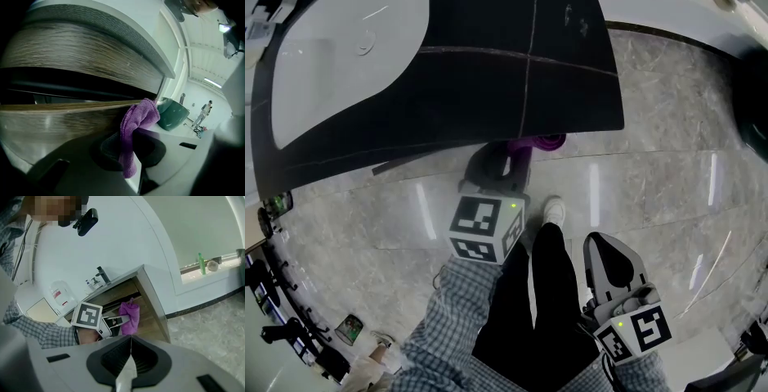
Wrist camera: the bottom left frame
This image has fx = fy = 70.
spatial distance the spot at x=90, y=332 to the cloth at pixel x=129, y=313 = 5.9 in
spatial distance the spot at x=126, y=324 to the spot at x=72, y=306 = 50.3 in
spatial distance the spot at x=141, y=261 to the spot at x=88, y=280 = 27.8 in
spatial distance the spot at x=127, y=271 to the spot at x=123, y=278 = 20.0 in
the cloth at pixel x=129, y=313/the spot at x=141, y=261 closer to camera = the cloth at pixel x=129, y=313
